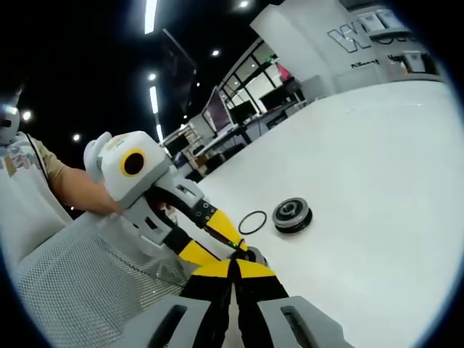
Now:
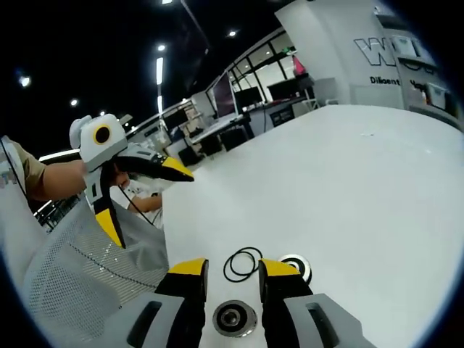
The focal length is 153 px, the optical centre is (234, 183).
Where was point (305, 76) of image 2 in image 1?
[291, 80]
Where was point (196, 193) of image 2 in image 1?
[205, 193]
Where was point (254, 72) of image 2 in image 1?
[244, 87]
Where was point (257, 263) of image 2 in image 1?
[263, 221]
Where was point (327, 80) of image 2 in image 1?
[312, 78]
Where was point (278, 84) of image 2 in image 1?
[268, 94]
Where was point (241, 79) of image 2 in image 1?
[233, 96]
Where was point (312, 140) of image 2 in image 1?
[301, 129]
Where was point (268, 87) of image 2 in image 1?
[260, 99]
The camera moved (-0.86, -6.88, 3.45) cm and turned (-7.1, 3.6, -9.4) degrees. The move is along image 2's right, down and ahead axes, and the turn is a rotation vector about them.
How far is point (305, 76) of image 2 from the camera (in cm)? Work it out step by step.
Match in image 1: (291, 80)
Lens distortion: too large to triangulate
Estimated depth ≈ 161.2 cm
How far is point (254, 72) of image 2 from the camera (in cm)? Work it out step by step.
Match in image 1: (244, 87)
Lens distortion: too large to triangulate
Estimated depth ≈ 308.8 cm
